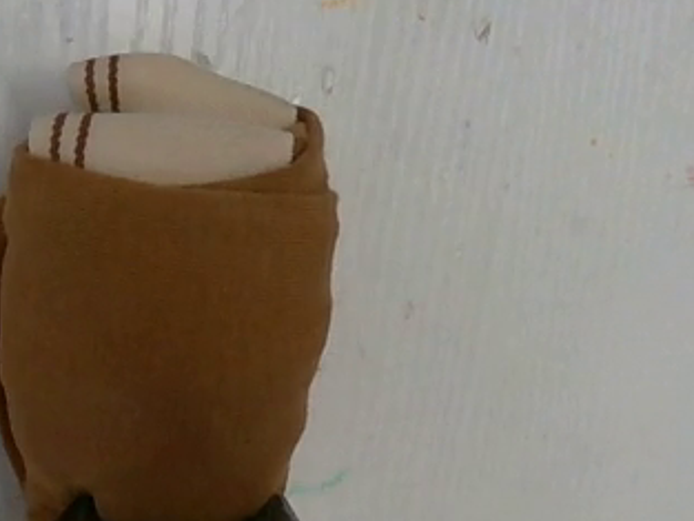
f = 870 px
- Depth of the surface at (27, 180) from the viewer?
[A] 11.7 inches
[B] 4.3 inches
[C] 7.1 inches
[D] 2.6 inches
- B
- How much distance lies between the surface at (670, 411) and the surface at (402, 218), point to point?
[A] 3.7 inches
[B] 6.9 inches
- A
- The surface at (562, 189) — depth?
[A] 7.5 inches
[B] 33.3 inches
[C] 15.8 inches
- A
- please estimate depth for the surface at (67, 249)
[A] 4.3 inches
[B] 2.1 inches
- A
